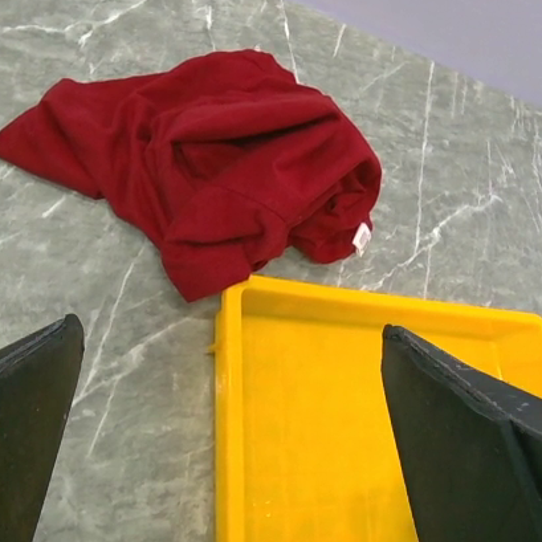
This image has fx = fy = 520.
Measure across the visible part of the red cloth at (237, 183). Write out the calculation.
Real span ≈ 26.8 cm
Opposite edges: (101, 81), (338, 259)
Apparent span = sqrt((338 - 101)^2 + (259 - 81)^2) = 296 px
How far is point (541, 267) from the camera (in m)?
0.68
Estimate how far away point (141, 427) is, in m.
0.39
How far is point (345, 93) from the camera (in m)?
0.61
